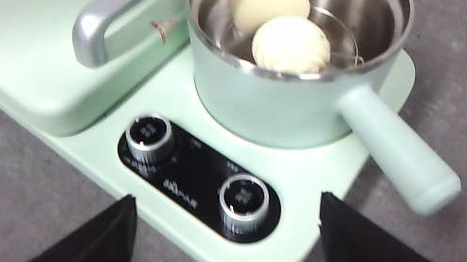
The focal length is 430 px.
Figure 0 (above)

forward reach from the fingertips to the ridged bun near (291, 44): 18.7 centimeters
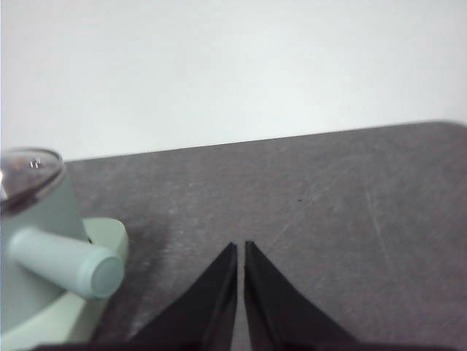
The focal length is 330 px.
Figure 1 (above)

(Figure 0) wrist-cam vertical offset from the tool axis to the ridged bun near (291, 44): Up by 0.5 centimeters
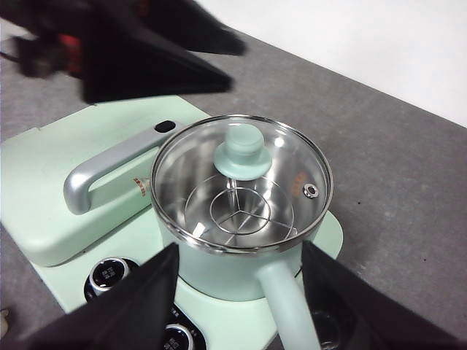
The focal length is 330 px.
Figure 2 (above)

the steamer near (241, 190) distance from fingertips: 20.6 centimeters
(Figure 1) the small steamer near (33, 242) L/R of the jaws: Left
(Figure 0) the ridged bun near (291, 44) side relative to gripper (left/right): Right
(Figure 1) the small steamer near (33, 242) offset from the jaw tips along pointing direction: 8.9 centimeters
